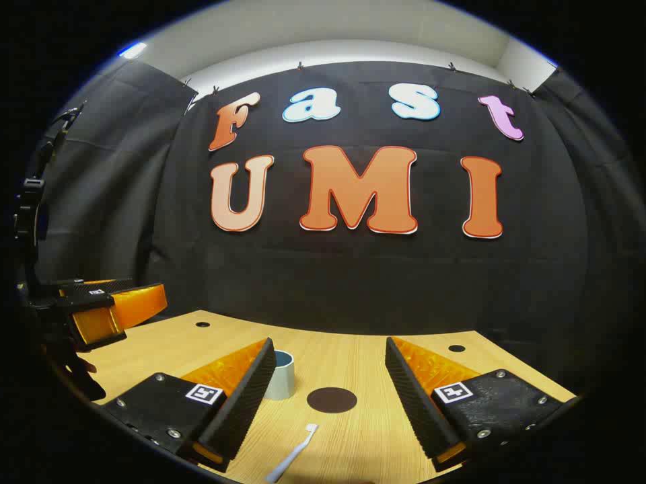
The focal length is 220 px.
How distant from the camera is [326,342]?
0.606m

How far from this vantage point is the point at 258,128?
2.574 feet

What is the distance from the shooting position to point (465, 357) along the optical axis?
406mm

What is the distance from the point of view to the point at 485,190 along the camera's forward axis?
538 millimetres

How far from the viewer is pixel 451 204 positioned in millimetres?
573

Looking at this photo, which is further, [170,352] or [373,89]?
[373,89]

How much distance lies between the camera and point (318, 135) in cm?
69.8

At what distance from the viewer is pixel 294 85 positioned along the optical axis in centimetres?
75.6

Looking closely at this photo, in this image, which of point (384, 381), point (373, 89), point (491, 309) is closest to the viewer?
point (384, 381)

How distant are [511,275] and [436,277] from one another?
0.981ft

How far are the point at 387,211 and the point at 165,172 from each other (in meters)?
1.079

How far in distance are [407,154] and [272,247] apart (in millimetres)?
581

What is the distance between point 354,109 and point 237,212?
637 millimetres

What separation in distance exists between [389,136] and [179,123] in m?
1.165

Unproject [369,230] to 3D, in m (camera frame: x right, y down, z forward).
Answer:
(0.140, -0.041, 0.644)

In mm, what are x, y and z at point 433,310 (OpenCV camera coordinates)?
(360, 251, 605)

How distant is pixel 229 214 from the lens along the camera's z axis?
81.2 centimetres

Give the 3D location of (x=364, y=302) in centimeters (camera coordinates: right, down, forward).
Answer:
(13.3, 22.0, 66.4)

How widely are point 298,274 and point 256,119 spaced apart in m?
0.785

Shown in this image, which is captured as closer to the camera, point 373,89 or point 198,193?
point 373,89

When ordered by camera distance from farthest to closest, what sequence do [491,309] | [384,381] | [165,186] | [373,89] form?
[165,186] → [373,89] → [491,309] → [384,381]

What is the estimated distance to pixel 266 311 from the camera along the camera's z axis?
0.763 metres

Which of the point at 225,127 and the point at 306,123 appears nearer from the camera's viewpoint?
the point at 306,123
